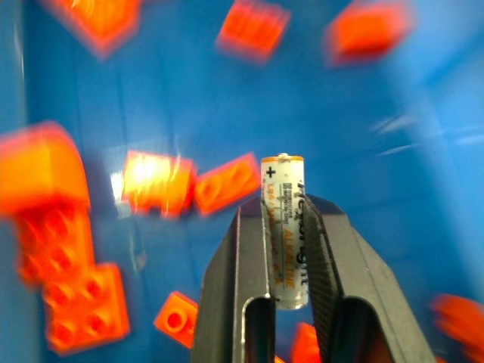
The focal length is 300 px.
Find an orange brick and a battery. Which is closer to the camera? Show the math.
Orange brick: pixel (229, 183), depth ≈ 15.1 cm
Battery: pixel (283, 170), depth ≈ 9.7 cm
Comparison: 9.7 < 15.1
Answer: battery
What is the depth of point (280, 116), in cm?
16.5
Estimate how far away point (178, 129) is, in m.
0.162
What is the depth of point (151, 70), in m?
0.170
